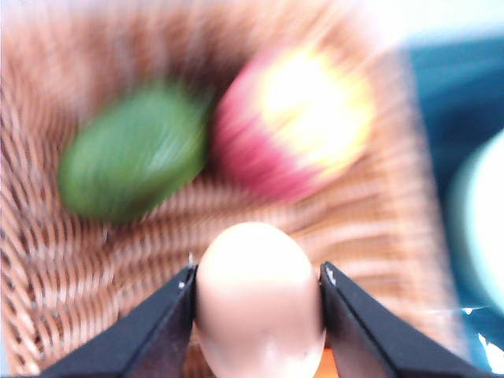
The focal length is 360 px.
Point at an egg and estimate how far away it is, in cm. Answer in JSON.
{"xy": [260, 323], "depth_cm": 10.7}
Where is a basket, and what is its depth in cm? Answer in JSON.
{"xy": [75, 273], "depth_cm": 18.6}
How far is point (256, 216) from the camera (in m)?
0.228
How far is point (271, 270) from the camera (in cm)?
11.1
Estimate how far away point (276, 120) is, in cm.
16.6
